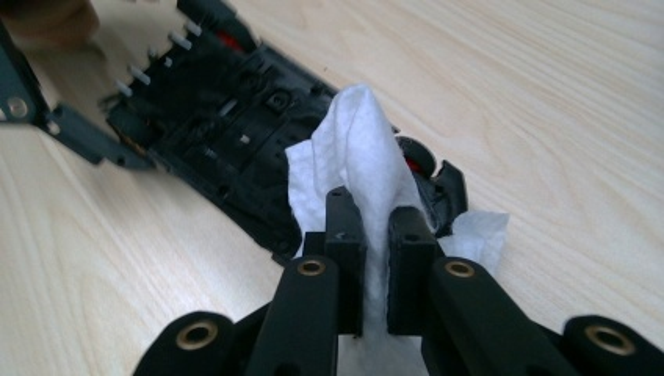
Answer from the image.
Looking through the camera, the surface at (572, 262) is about 0.130 m away.
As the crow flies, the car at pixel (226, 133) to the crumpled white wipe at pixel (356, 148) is 0.063 m.
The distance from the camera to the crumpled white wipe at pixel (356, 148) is 0.085 m.
